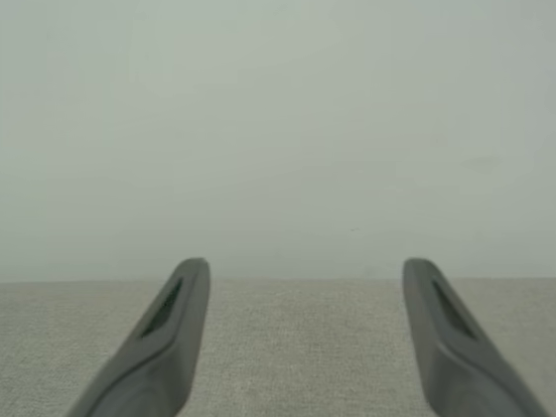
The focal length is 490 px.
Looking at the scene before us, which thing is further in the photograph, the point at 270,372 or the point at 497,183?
the point at 497,183

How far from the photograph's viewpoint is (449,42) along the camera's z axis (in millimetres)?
568

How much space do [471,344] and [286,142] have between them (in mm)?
566

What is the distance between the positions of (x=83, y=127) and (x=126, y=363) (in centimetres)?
64.5

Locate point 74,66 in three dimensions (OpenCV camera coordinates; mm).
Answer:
(-257, -181, 640)

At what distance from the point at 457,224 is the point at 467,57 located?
0.693 feet

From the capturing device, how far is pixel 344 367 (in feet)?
1.12

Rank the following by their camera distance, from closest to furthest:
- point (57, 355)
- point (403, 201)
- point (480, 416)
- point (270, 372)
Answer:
point (480, 416)
point (270, 372)
point (57, 355)
point (403, 201)

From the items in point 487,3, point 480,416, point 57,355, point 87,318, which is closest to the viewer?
point 480,416

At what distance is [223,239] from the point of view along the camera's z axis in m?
0.69

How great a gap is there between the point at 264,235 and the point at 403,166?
21.1cm

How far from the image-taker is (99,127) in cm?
66.2

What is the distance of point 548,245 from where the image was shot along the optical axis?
630mm

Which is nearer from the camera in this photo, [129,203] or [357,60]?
[357,60]

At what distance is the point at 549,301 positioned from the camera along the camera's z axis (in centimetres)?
42.0

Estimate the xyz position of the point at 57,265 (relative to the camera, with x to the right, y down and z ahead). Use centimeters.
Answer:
(-33.7, 8.8, 74.7)

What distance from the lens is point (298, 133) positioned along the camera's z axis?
0.63 metres

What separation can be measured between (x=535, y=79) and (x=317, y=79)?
0.849 feet

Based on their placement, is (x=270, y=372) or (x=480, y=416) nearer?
(x=480, y=416)

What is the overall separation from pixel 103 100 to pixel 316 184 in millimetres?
297

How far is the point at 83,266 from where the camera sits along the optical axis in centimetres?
74.0

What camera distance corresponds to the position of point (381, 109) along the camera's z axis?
23.78 inches

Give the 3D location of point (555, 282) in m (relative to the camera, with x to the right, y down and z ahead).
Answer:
(0.276, 0.073, 0.462)
